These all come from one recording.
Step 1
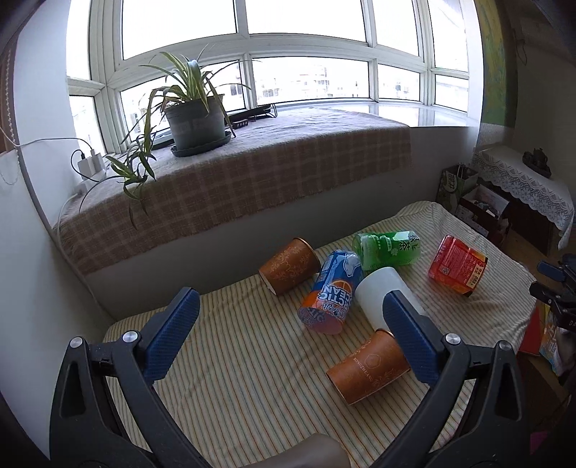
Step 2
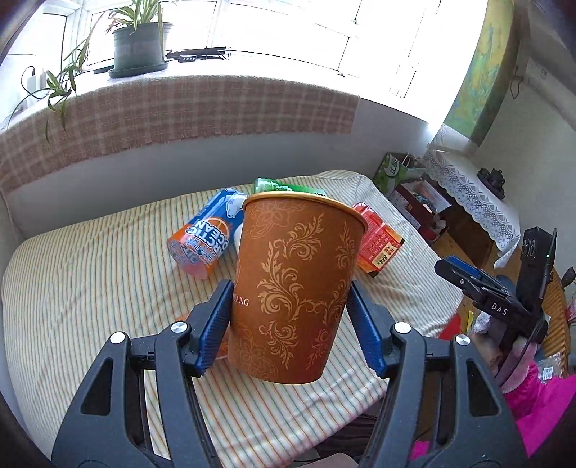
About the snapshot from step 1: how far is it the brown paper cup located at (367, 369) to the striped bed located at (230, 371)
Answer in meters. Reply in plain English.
Somewhere around 0.179 meters.
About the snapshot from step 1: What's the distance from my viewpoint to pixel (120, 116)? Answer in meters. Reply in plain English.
0.711 meters or so.
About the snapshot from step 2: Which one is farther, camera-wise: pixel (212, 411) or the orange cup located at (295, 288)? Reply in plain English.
Probably pixel (212, 411).
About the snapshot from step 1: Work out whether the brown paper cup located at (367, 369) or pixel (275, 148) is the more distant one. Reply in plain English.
It's pixel (275, 148).
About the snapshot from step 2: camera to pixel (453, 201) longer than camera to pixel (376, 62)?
No.
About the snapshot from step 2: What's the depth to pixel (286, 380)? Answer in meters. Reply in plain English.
0.079 meters.
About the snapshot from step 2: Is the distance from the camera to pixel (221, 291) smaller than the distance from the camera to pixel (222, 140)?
Yes.
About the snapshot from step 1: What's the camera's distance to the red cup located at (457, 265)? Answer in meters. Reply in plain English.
It's about 0.274 meters away.
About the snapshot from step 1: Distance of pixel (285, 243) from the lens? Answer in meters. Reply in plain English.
Roughly 0.522 meters from the viewpoint.
